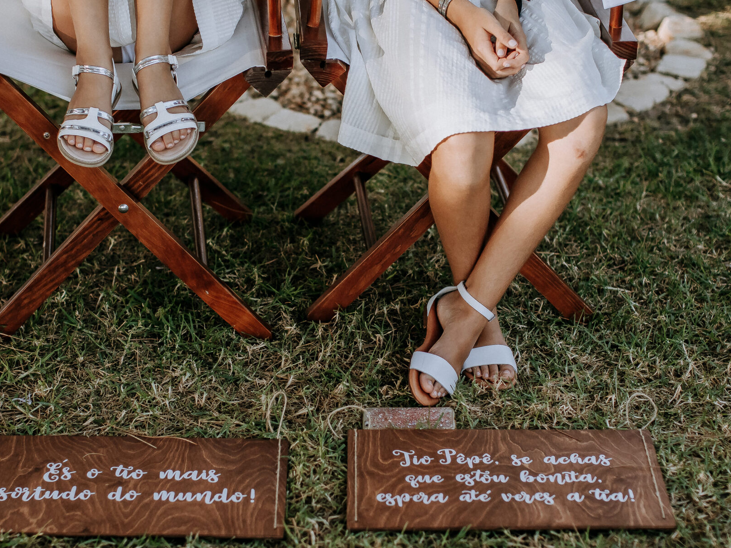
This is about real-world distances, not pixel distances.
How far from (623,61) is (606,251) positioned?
2.31ft

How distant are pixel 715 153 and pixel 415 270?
4.42 ft

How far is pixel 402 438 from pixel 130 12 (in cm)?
131

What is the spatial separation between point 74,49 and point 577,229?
1682mm

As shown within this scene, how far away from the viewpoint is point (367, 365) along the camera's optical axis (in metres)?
2.22

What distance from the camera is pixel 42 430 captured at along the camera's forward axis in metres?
1.99

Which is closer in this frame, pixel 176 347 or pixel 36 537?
pixel 36 537

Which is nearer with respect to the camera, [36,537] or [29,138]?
[36,537]

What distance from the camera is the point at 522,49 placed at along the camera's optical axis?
1979mm

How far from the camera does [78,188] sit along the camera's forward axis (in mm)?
2780

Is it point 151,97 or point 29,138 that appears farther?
point 29,138

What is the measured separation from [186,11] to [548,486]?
1546 mm

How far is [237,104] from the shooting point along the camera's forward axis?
10.8 ft

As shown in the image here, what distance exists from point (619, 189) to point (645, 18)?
5.25 ft

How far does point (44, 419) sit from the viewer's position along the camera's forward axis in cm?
201

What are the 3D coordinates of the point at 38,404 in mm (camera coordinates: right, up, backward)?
(-864, -346, -2046)

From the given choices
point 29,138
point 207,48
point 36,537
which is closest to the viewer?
point 36,537

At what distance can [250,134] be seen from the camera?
3.14 m

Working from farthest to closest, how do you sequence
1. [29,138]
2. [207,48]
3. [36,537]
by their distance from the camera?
[29,138]
[207,48]
[36,537]

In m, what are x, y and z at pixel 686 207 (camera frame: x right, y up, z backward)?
(1.11, 0.23, -2.84)

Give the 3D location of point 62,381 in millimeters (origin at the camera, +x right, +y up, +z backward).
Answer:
(-825, -293, -2115)

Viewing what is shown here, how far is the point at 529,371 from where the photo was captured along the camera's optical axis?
2.23m

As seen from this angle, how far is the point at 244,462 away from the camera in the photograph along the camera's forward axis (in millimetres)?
1918
